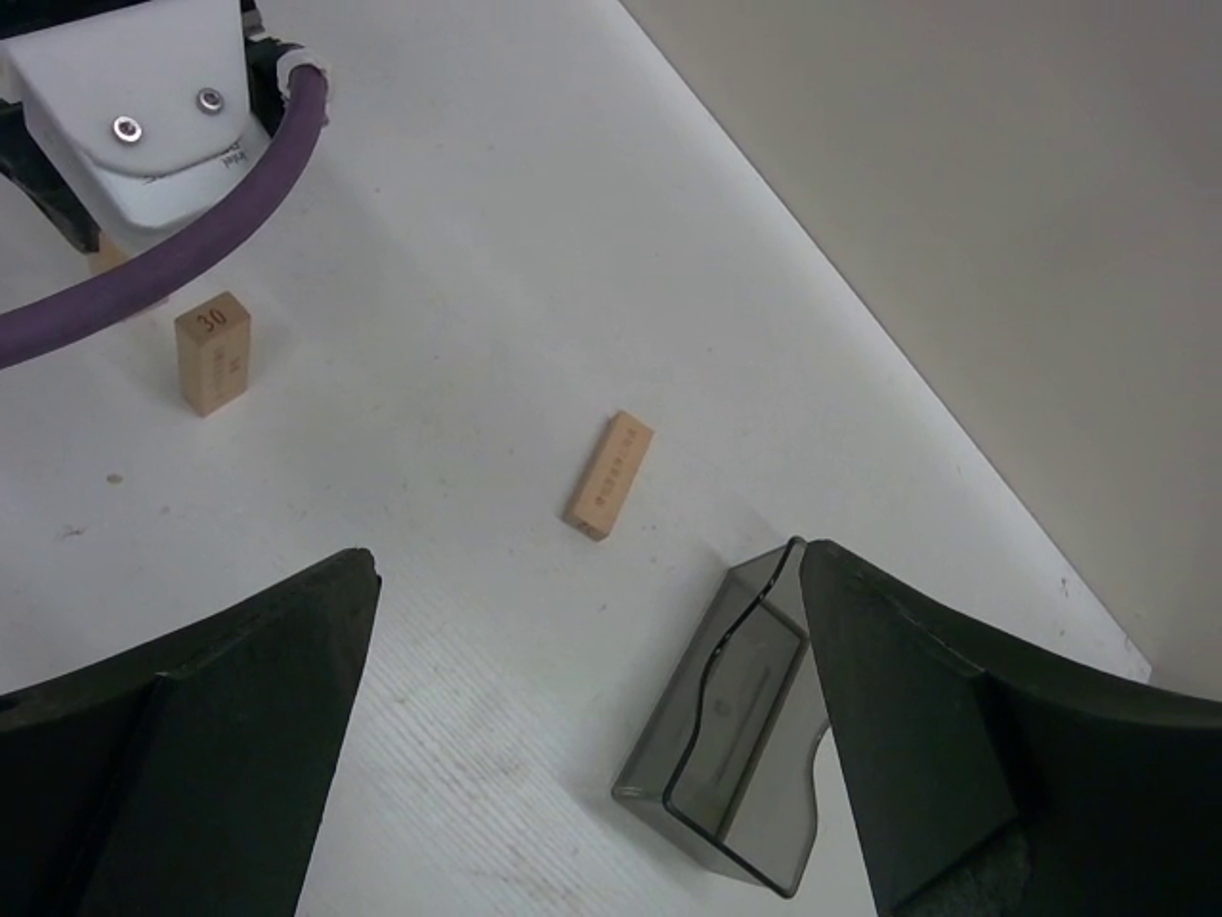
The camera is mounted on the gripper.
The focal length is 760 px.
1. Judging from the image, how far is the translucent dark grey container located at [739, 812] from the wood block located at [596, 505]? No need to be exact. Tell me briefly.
roughly 18 cm
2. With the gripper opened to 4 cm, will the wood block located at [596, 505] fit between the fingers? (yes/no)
Yes.
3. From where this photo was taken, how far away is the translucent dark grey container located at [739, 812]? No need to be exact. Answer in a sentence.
Its depth is about 40 cm.
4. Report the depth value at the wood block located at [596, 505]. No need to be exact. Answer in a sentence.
The camera is 42 cm from the wood block located at [596, 505].
